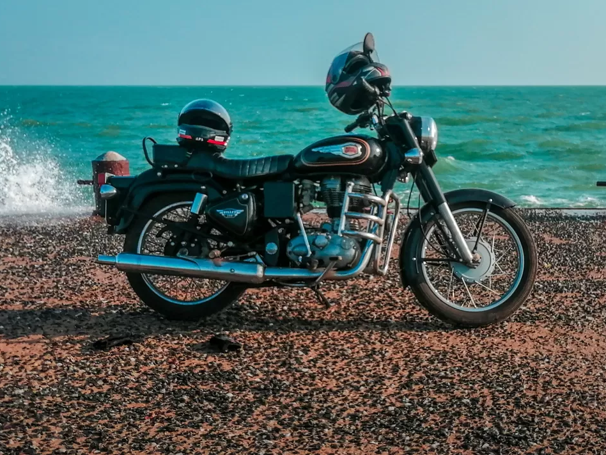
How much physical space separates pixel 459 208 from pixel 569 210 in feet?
21.9

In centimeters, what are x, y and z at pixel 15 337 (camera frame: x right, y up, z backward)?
(-181, -69, -509)

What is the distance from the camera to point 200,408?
4.00m

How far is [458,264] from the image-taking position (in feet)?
17.8

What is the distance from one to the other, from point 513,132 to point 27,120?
27.8 meters

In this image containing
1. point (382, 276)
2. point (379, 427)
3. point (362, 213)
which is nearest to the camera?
point (379, 427)

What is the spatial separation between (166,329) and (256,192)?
107 centimetres

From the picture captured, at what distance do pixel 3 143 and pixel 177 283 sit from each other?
2642 centimetres

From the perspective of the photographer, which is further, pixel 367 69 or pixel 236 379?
pixel 367 69

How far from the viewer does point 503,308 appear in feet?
17.7

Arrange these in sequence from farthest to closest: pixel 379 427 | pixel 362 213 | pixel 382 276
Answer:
pixel 382 276
pixel 362 213
pixel 379 427

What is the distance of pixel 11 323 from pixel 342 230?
230 cm

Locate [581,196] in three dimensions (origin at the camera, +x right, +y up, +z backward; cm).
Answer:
(599, 66, -1775)

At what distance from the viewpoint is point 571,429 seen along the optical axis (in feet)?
12.4

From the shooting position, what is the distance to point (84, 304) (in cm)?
591

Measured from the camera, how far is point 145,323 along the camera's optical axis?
17.9 ft

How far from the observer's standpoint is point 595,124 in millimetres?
42252

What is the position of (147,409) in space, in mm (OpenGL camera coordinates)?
(-763, -890, -3984)

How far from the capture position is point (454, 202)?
544cm

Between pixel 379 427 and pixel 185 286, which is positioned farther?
pixel 185 286

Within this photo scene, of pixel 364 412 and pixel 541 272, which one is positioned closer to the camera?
pixel 364 412

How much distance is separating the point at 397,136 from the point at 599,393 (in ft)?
6.65

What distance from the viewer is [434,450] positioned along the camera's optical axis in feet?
11.6
